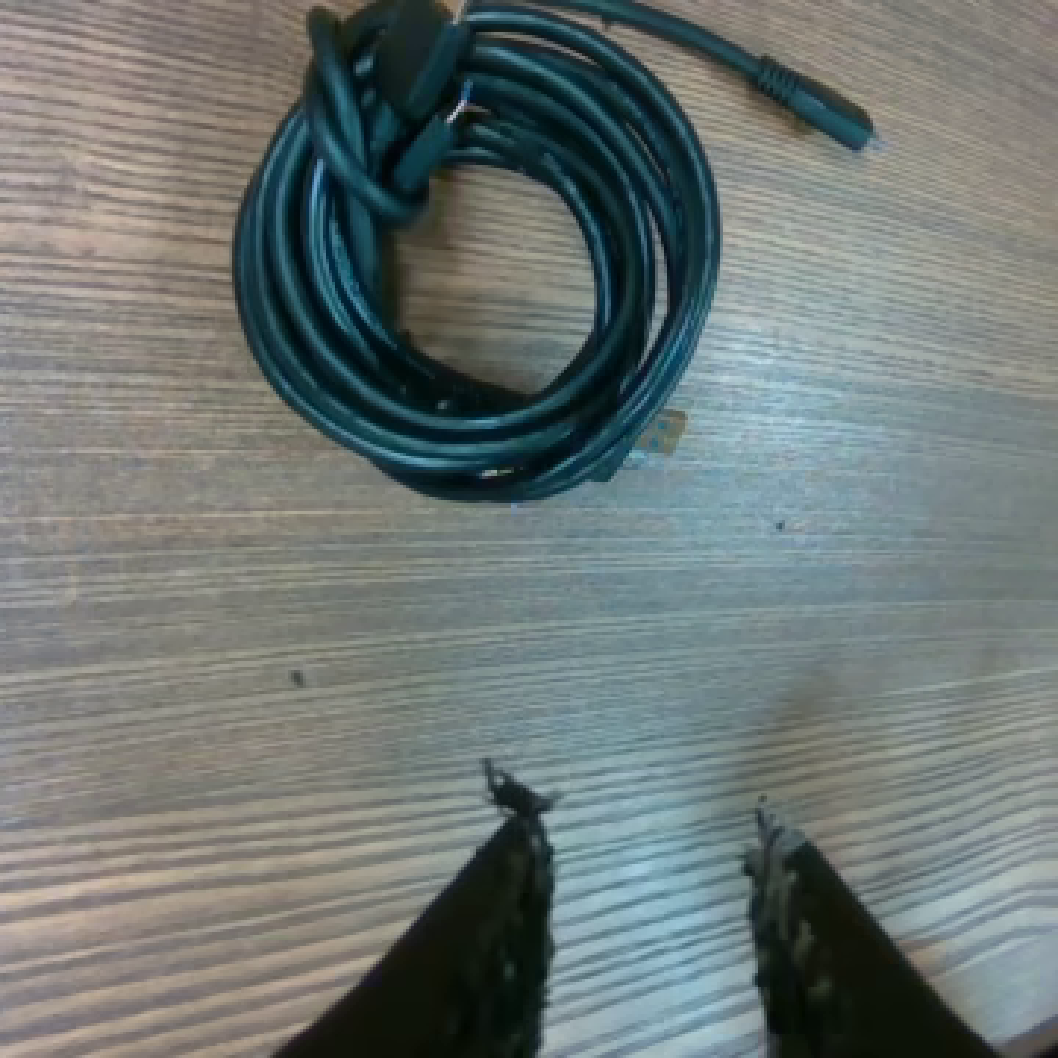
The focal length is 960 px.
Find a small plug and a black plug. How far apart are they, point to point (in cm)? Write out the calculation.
Small plug: at (818, 104), depth ~ 27.8 cm
Black plug: at (439, 54), depth ~ 18.4 cm
Gap across the image ~ 9.4 cm
Depth gap = 27.8 - 18.4 = 9.4 cm
Straight-line distance = sqrt(gap across the image**2 + depth gap**2) = sqrt(9.4**2 + 9.4**2) = 13.3 cm
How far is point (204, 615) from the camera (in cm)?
22.5
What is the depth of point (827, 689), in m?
0.350
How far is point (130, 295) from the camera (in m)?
0.202
